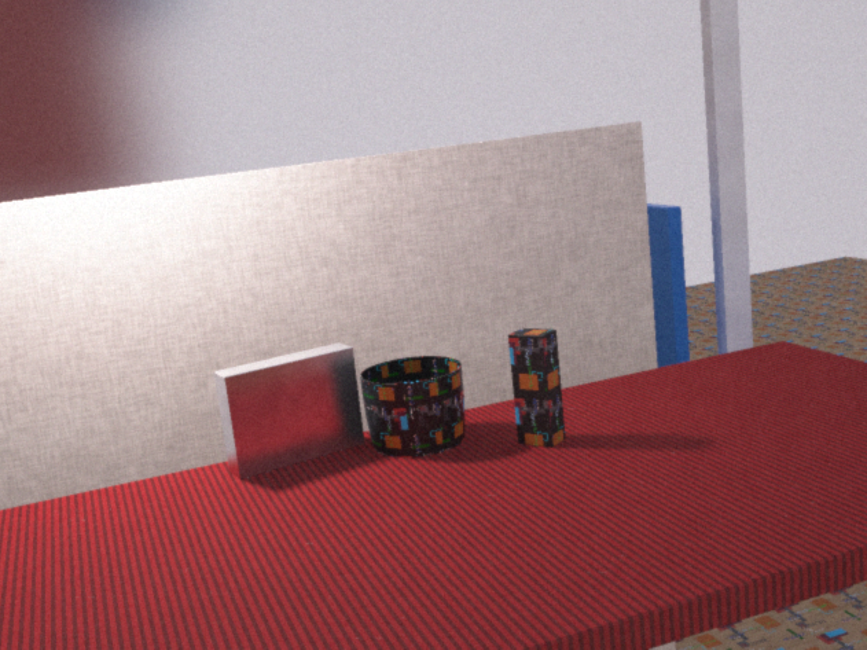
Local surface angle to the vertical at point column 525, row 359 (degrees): 0
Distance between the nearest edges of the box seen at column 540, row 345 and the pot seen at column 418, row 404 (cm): 6.1
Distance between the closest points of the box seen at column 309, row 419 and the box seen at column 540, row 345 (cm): 18.2
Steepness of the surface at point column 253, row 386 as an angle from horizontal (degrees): 90
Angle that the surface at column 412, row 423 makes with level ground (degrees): 87
